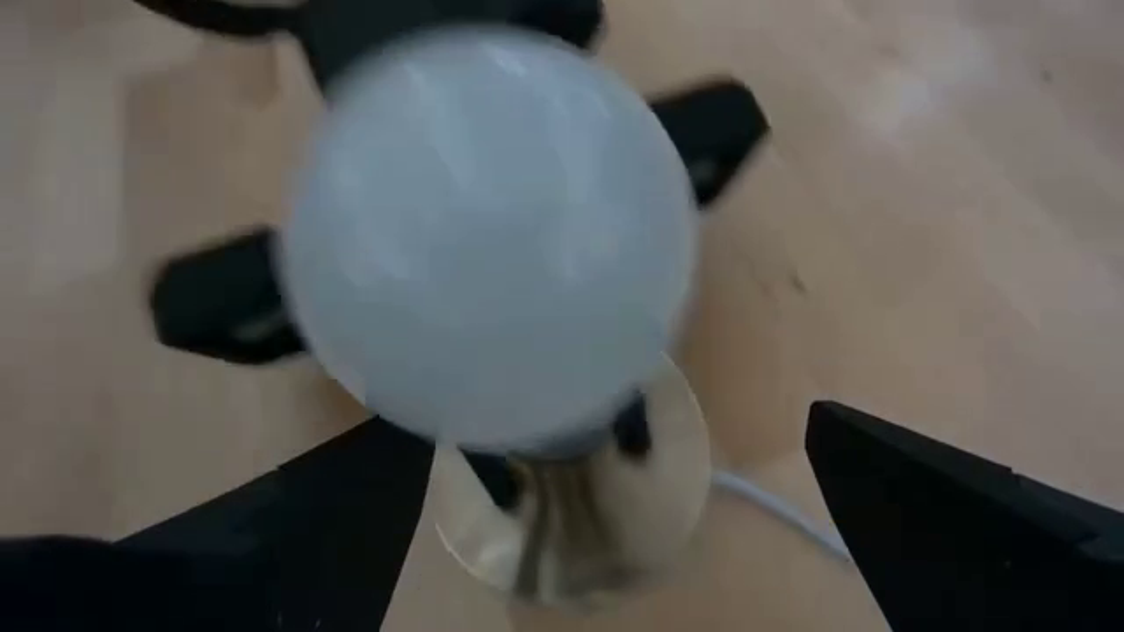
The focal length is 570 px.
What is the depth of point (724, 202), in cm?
24.8
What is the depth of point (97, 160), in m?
0.294
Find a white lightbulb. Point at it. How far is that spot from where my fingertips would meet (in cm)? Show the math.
Where the fingertips would meet: at (619, 416), depth ≈ 10.9 cm
White lightbulb: at (489, 236), depth ≈ 6.8 cm
Forward = object depth − fingertip depth = 6.8 − 10.9 = -4.1 cm
Right of the fingertips ≈ -1.9 cm
Down from the fingertips ≈ -2.8 cm
Total distance = √(forward² + right² + down²) = √((-4.1)² + (-1.9)² + (-2.8)²) = 5.3 cm
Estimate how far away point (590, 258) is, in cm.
7.0
